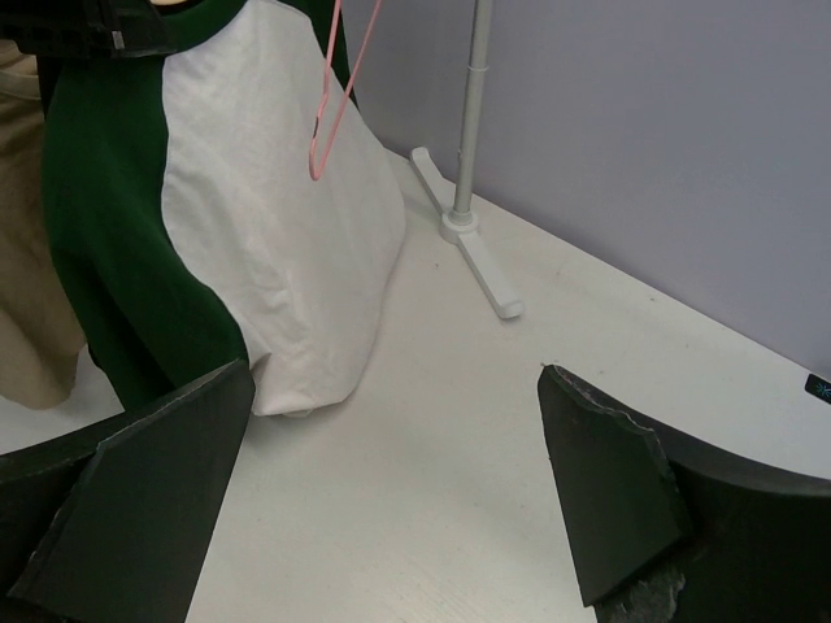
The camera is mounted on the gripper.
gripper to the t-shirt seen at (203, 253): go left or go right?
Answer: left
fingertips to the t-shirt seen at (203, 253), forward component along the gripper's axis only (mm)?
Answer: 212
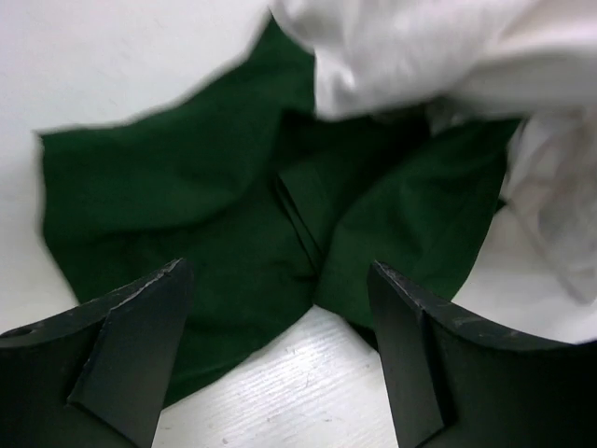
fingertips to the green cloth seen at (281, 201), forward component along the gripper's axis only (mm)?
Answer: 78
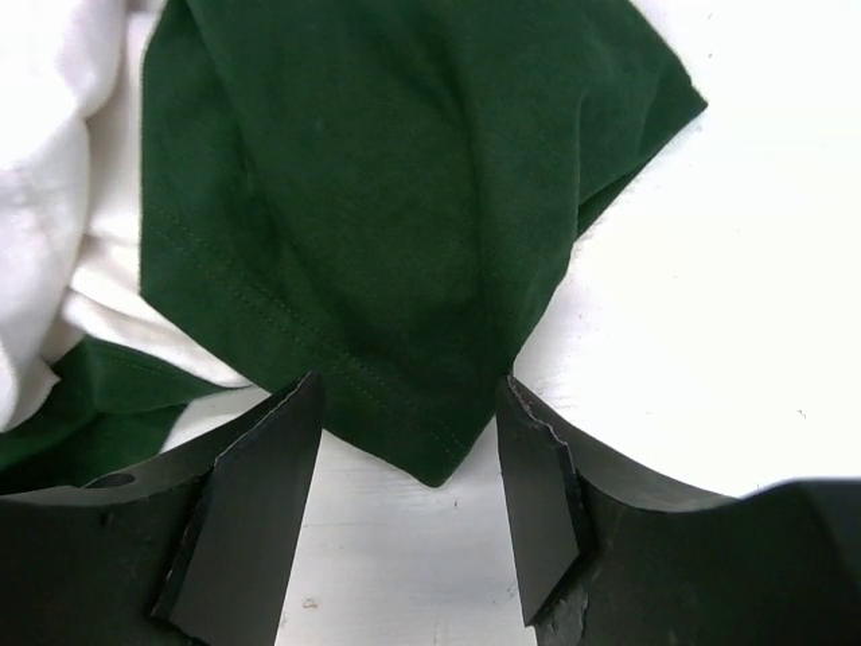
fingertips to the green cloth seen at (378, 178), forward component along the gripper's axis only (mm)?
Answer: 54
